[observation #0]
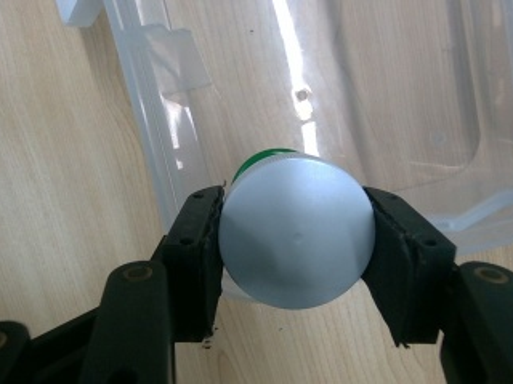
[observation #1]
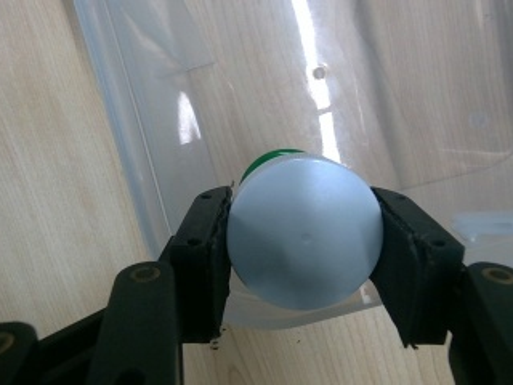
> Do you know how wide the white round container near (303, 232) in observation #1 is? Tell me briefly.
Looks like 3.9 cm.
